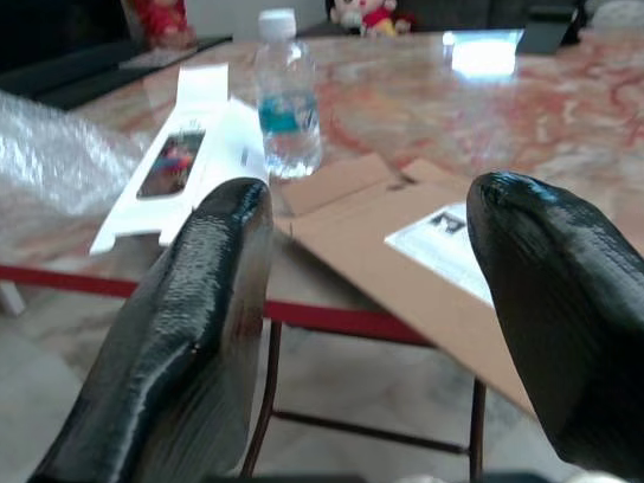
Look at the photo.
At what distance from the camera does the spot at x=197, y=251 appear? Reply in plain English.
Looks like 6.5 centimetres.

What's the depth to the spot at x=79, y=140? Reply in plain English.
Its depth is about 41.0 centimetres.

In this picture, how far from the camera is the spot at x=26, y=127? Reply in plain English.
About 39.3 centimetres from the camera.

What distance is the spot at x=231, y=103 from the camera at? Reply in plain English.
About 53.0 centimetres.

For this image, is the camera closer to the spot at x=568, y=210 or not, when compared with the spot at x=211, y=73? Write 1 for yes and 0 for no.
1

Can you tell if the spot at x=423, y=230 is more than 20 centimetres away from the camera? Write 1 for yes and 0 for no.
1

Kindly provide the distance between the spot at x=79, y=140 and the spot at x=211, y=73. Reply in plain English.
Approximately 19.9 centimetres.

